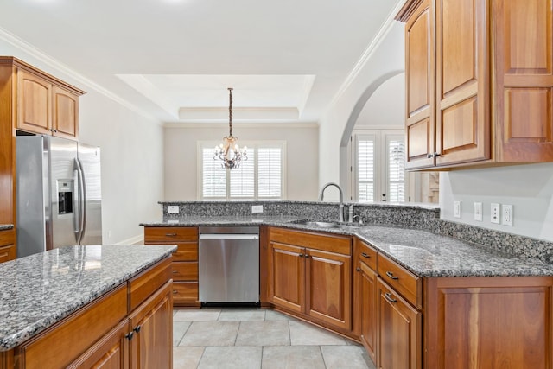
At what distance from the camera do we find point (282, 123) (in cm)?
791

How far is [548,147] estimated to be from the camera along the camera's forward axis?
53.2 inches

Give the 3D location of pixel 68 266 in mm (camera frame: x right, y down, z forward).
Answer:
(-868, 343, 1370)

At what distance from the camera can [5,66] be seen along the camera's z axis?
2.80m

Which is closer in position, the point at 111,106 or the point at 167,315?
the point at 167,315

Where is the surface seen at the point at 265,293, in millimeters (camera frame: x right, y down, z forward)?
(-105, 1063, 3203)

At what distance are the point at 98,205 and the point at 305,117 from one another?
189 inches

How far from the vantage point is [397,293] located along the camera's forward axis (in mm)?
1639

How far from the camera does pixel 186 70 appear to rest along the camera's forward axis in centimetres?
418

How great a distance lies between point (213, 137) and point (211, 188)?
1.25 metres

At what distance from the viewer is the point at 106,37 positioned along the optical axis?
10.6ft

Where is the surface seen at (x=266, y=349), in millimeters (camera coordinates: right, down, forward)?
(-75, 1238, 2461)

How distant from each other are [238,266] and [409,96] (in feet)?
6.97

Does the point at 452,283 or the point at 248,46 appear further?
the point at 248,46

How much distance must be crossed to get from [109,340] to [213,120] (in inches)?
267

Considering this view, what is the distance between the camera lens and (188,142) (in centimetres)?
802

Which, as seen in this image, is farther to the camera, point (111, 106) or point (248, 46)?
point (111, 106)

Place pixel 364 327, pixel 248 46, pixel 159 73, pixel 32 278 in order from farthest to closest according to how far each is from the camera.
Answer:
pixel 159 73, pixel 248 46, pixel 364 327, pixel 32 278

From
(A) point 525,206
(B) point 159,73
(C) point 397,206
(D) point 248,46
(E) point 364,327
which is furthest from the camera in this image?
(B) point 159,73

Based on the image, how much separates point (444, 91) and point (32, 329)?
1887 mm

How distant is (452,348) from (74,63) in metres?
4.61

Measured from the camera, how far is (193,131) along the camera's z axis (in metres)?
8.01

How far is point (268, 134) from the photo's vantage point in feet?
26.4
